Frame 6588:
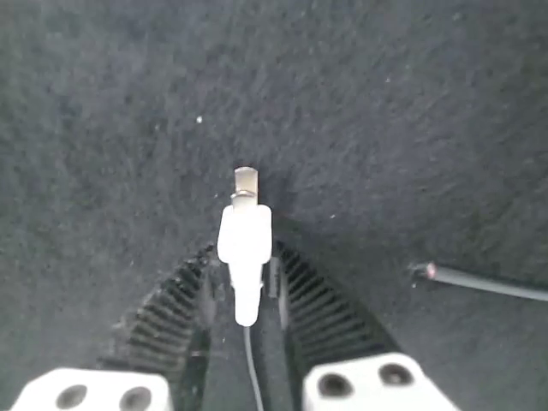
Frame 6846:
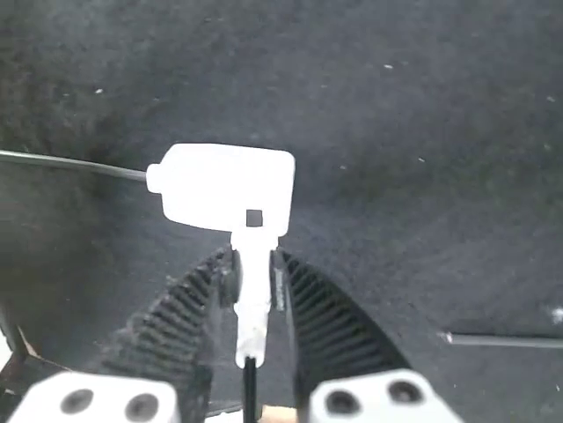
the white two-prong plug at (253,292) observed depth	13 cm
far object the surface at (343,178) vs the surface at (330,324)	The surface at (343,178)
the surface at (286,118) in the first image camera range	11 cm
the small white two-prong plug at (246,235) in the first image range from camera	11 cm
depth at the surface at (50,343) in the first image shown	14 cm
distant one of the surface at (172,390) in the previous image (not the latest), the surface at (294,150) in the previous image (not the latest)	The surface at (294,150) in the previous image (not the latest)
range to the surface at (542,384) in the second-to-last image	14 cm
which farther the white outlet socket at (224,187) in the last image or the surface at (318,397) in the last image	The white outlet socket at (224,187) in the last image
